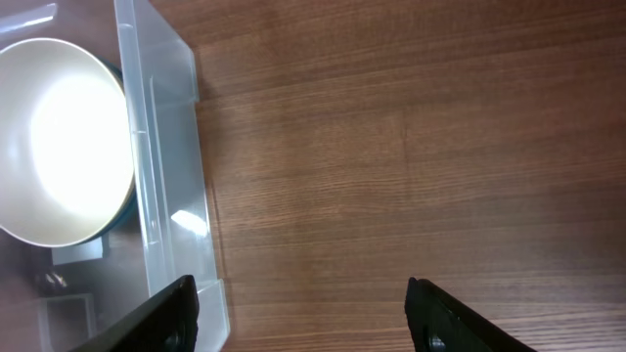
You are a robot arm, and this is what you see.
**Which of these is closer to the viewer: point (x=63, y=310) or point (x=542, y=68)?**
point (x=542, y=68)

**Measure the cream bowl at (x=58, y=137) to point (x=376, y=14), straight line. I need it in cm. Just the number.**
37.5

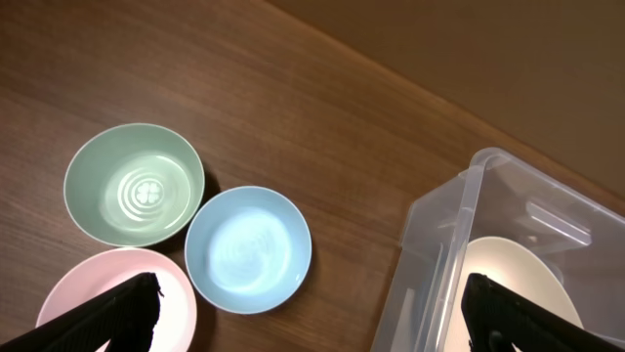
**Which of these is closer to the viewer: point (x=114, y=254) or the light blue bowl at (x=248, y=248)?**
point (x=114, y=254)

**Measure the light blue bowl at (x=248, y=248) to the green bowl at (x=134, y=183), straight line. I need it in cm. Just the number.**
14.1

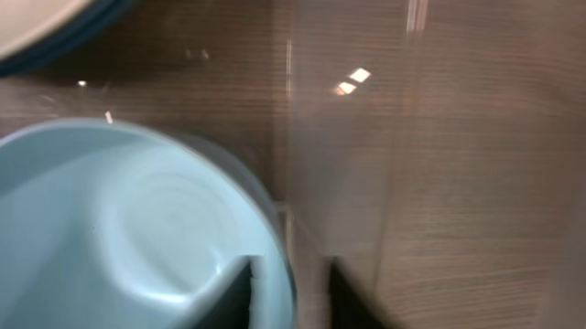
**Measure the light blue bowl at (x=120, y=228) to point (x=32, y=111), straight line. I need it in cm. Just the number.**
6.9

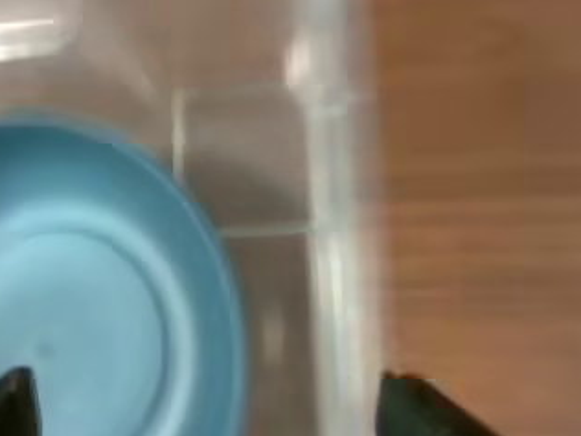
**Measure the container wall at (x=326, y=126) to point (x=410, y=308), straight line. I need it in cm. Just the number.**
13.6

